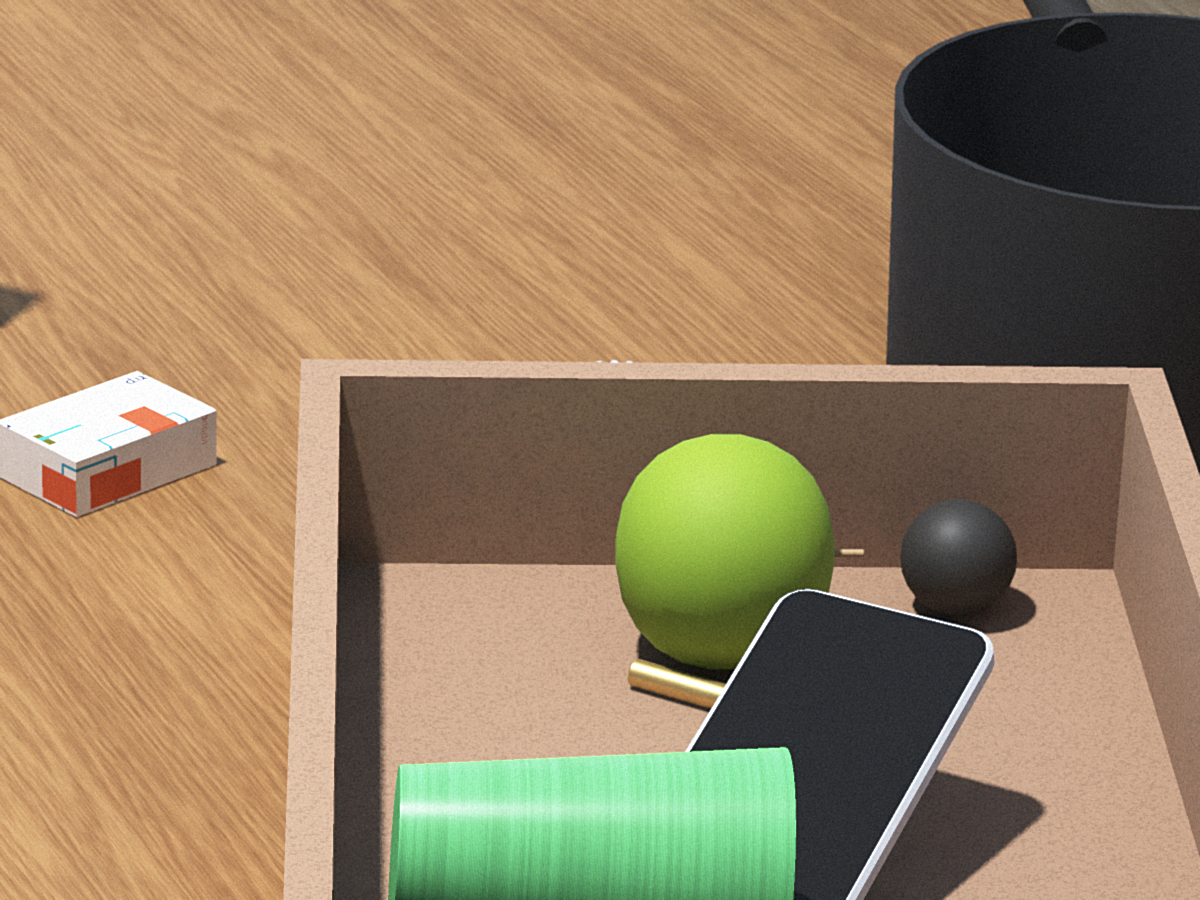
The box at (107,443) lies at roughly 175 centimetres from the camera.
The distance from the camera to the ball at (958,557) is 167 centimetres.
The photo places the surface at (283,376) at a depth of 187 centimetres.
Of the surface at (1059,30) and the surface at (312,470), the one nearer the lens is the surface at (312,470).
